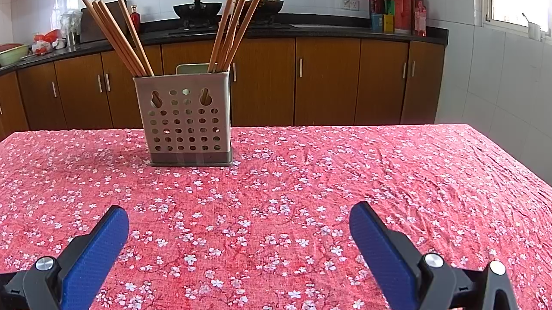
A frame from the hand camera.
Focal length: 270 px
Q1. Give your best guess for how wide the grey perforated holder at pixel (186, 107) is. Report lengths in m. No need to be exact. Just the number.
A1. 0.13

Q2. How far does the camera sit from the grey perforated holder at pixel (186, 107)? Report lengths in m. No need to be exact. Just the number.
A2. 0.36

